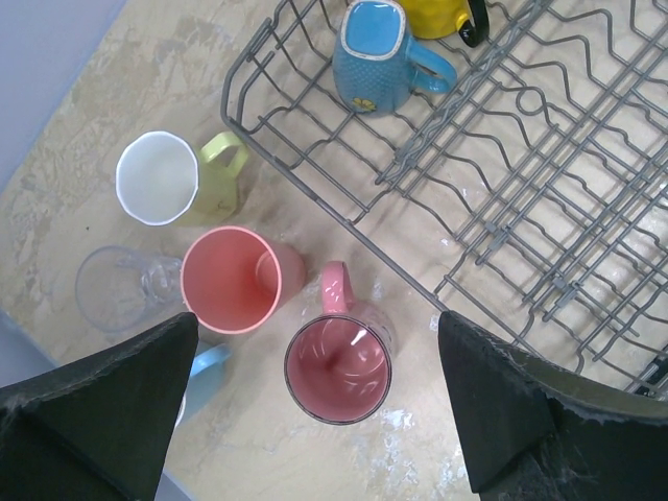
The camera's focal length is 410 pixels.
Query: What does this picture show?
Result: Two dark gripper fingers reach over a mottled beige surface holding several cups, mugs and a clear glass beside a metal rack.
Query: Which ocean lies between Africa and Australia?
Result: The Indian Ocean lies between Africa and Australia.
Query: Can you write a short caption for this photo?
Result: Colourful mugs and cups sit around a grey wire dish rack.
Query: Please say whether the half-hidden blue cup at pixel [206, 367] lies to the right of the robot's hand. Reply YES or NO.
Result: NO.
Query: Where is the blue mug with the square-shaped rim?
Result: It is in the wire rack, next to a yellow mug.
